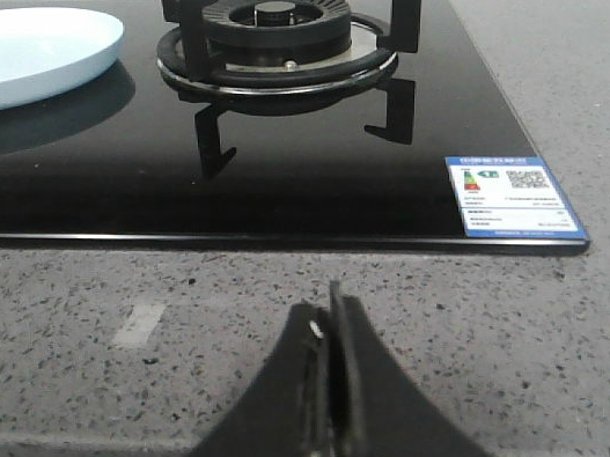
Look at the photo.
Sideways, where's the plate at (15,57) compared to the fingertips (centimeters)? 23.2 cm to the left to line up with the plate at (15,57).
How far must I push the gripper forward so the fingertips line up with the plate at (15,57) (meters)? 0.339 m in the pointing direction.
